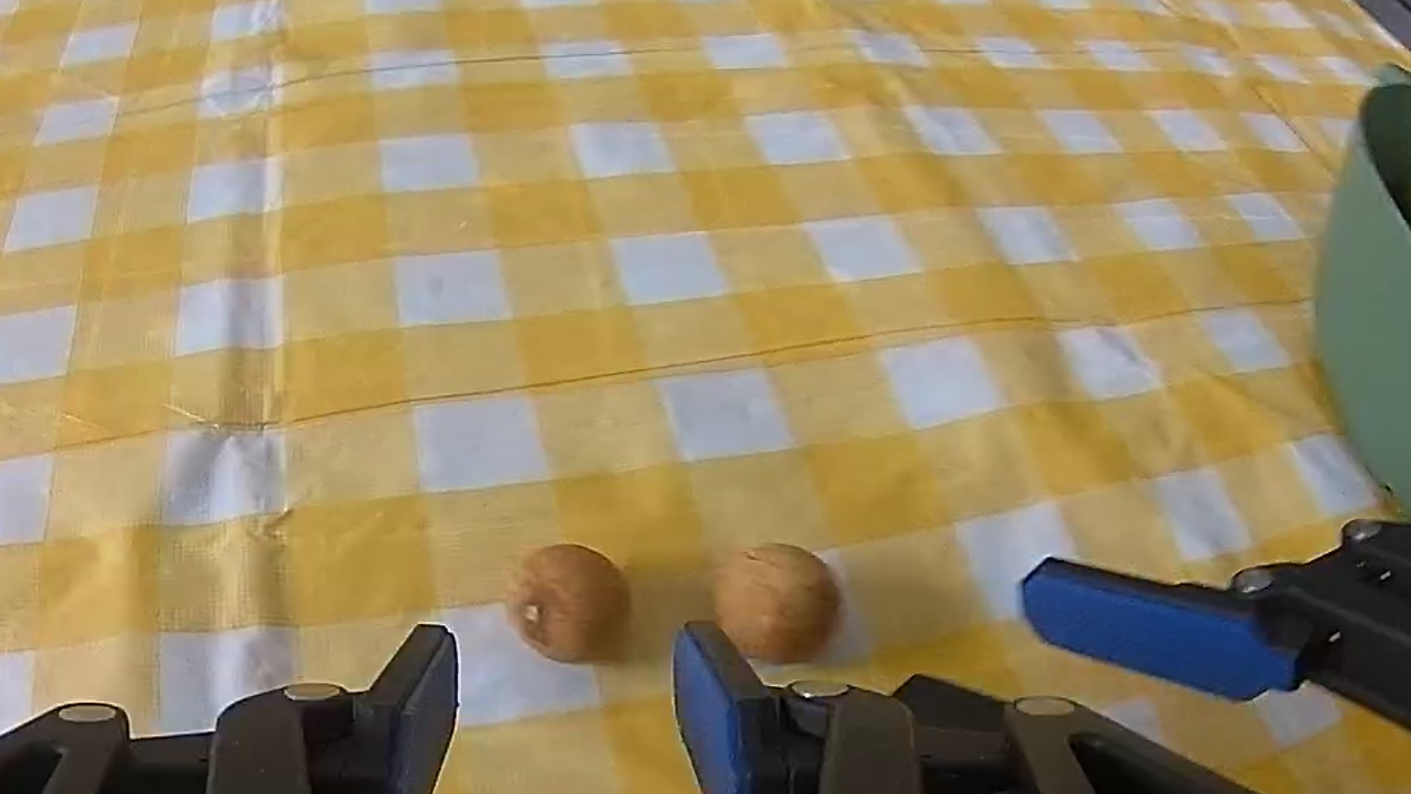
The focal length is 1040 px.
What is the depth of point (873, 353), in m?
0.28
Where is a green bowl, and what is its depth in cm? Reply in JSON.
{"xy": [1371, 318], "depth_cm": 23.4}
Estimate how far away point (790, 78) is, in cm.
36.8
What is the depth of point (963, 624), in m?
0.23
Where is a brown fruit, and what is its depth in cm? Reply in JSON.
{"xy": [572, 599], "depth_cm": 20.7}
